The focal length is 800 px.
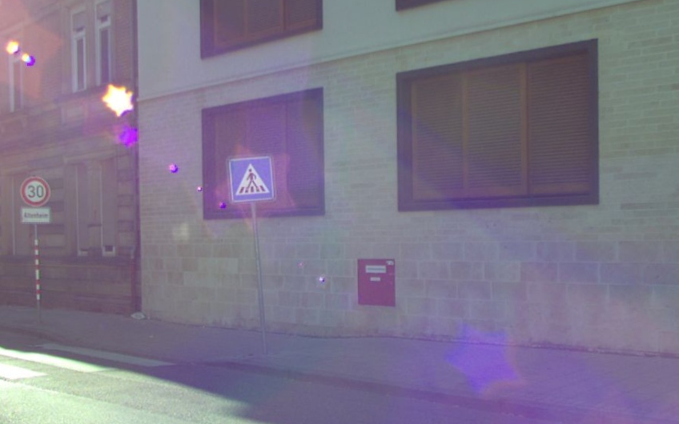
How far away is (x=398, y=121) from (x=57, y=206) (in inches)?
400

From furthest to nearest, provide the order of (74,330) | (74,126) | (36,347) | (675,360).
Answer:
(74,126) > (74,330) > (36,347) > (675,360)

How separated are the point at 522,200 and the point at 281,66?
4954 millimetres

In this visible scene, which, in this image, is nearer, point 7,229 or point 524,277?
point 524,277

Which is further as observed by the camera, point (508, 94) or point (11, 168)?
point (11, 168)

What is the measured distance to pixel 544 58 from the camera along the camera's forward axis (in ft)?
37.0

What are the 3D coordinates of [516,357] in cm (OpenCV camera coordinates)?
(212, 171, 985)

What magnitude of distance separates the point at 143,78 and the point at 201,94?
6.17 ft

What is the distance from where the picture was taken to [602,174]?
10.5 metres

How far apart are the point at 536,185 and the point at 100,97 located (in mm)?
10394

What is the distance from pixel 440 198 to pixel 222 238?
4.69m

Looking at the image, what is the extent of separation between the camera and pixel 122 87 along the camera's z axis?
17.0m

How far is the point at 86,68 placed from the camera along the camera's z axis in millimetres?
17984

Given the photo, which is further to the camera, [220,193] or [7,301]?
[7,301]

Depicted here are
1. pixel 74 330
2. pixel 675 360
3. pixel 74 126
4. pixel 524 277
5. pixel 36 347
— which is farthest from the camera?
pixel 74 126

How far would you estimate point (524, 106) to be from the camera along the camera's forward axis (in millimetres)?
11359

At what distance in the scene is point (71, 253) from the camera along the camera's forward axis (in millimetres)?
18679

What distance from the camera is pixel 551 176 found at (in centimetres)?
1115

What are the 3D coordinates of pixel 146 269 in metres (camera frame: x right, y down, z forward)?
(-4.03, 1.15, 16.25)

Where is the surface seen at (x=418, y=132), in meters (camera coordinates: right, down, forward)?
(1.17, -1.17, 12.33)

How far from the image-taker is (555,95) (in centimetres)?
1119

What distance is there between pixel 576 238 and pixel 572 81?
6.72 ft

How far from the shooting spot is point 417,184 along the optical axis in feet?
40.5
